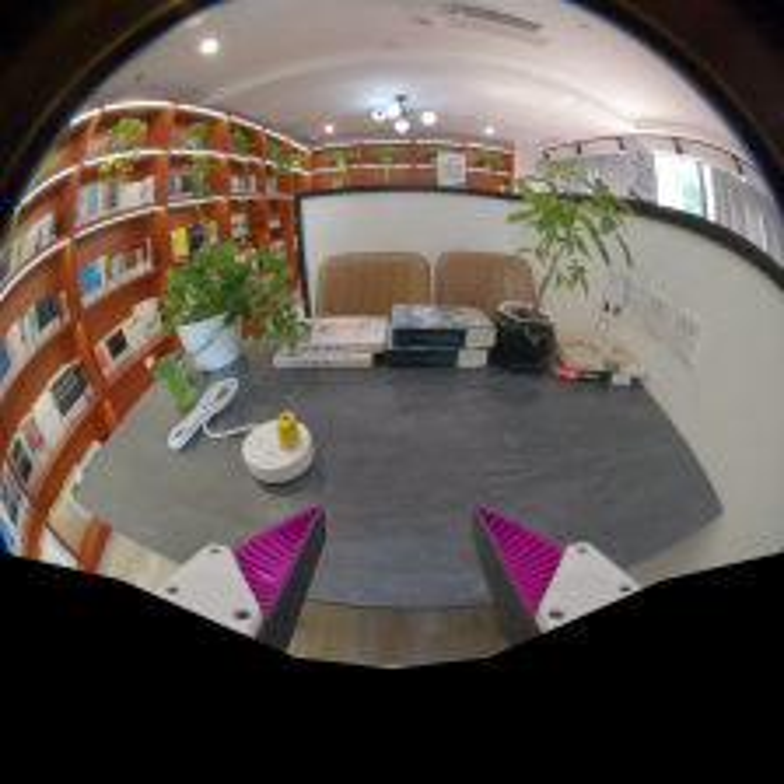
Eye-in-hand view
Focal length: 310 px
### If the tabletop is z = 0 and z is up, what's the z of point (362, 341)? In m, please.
Point (362, 341) is 0.048 m above the tabletop.

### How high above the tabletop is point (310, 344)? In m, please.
Measured up from the tabletop, point (310, 344) is at 0.046 m.

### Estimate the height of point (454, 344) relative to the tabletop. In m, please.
Relative to the tabletop, the height of point (454, 344) is 0.049 m.

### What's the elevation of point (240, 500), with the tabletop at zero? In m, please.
Point (240, 500) is 0.000 m above the tabletop.

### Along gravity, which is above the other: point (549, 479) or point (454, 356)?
The one that's higher is point (454, 356).

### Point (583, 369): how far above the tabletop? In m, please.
Relative to the tabletop, the height of point (583, 369) is 0.027 m.

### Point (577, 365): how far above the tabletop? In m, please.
Relative to the tabletop, the height of point (577, 365) is 0.034 m.

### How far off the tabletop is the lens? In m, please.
The camera is 0.308 m above the tabletop.

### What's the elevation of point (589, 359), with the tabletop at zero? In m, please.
Measured up from the tabletop, point (589, 359) is at 0.046 m.

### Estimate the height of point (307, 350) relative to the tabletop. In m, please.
Point (307, 350) is 0.033 m above the tabletop.

